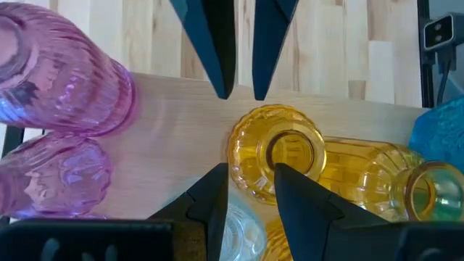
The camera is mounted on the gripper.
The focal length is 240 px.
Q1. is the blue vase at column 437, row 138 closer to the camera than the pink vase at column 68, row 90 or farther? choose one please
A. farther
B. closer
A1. A. farther

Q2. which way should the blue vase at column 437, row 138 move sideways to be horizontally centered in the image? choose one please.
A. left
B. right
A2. A. left

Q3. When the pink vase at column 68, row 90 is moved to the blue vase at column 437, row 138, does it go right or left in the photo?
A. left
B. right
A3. B. right

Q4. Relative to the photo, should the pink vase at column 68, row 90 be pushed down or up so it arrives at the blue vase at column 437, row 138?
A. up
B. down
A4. B. down

